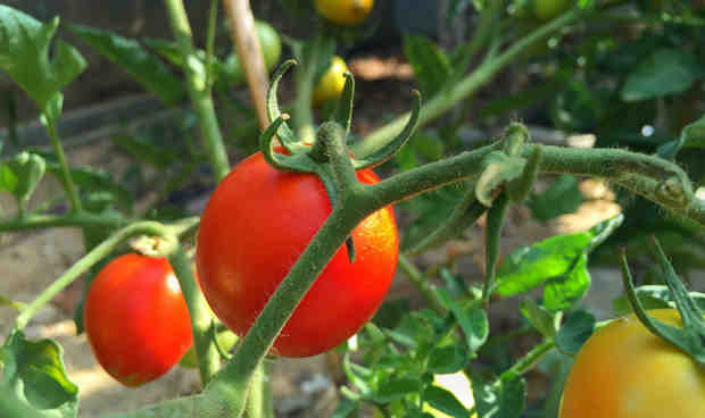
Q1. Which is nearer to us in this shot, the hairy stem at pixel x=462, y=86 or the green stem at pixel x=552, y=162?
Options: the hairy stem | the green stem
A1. the green stem

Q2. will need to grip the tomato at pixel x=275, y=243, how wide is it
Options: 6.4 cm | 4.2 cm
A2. 4.2 cm

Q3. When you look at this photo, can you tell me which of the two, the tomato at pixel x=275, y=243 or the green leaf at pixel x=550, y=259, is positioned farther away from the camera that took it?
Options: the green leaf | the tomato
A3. the green leaf

